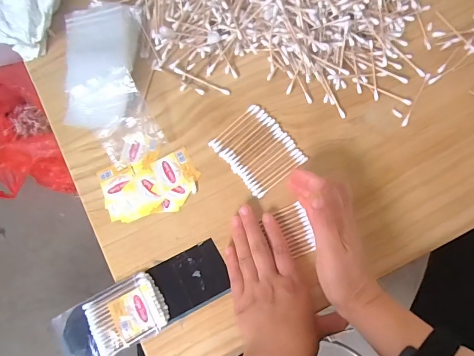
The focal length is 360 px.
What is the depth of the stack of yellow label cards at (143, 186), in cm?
40.3
